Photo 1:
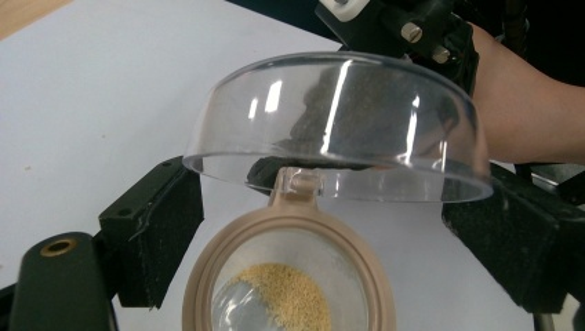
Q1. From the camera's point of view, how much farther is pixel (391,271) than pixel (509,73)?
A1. about 6.1 centimetres

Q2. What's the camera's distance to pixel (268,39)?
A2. about 34.5 centimetres

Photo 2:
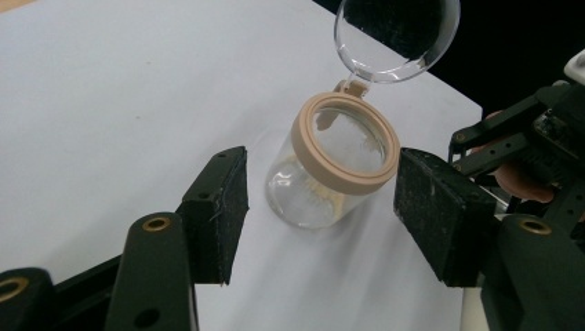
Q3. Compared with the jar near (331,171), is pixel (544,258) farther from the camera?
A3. no

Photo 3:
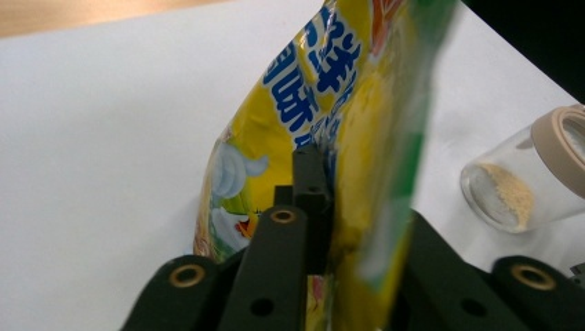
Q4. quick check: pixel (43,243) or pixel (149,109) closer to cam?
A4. pixel (43,243)

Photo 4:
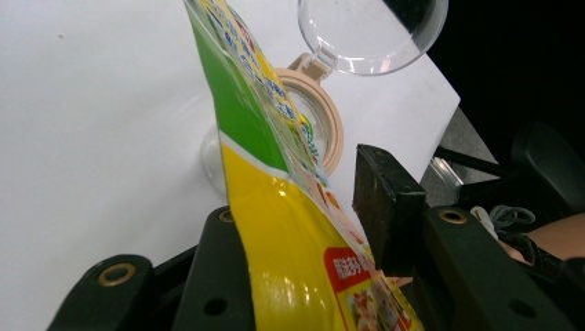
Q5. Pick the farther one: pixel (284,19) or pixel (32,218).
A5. pixel (284,19)

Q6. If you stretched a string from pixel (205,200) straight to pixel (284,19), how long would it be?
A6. about 21.3 centimetres

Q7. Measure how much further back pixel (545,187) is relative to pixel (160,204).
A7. about 10.4 centimetres

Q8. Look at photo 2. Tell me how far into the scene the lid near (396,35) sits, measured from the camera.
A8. about 21.4 centimetres

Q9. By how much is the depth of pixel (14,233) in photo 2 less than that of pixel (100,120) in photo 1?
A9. 5.4 centimetres

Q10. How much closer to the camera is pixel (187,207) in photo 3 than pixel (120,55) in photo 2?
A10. 9.4 centimetres

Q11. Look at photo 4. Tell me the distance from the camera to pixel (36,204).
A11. about 19.4 centimetres

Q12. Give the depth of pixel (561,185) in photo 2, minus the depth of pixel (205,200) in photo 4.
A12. -6.3 centimetres

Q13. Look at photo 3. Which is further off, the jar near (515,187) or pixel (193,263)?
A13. the jar near (515,187)

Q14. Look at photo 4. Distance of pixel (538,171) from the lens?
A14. about 33.1 centimetres

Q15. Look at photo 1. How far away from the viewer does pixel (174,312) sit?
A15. about 18.2 centimetres

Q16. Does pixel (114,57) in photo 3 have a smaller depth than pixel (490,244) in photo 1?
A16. no

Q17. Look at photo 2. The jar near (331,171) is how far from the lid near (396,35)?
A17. about 11.2 centimetres

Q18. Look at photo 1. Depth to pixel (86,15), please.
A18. about 31.5 centimetres

